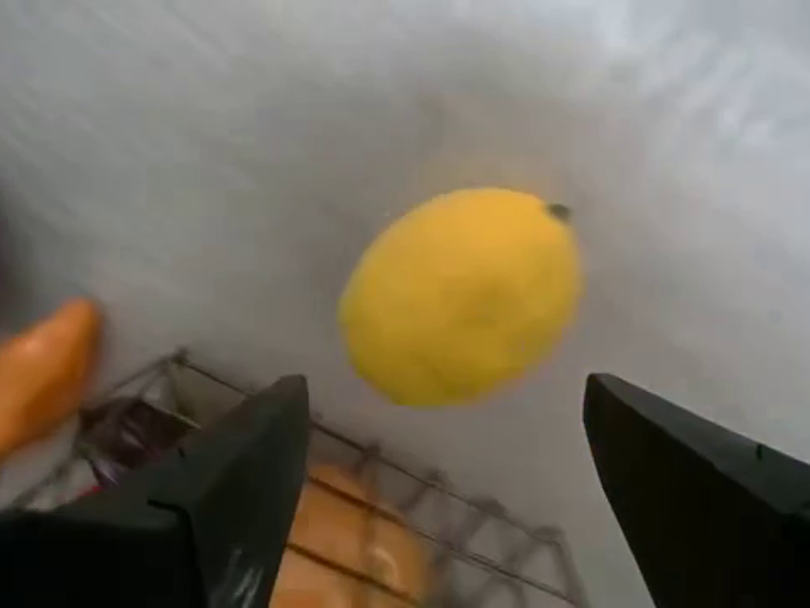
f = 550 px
- the yellow lemon at (463, 289) depth along approach from the gripper tips: 3.1cm
- the yellow lemon at (463, 289) left-right offset relative to the gripper: right by 0.6cm
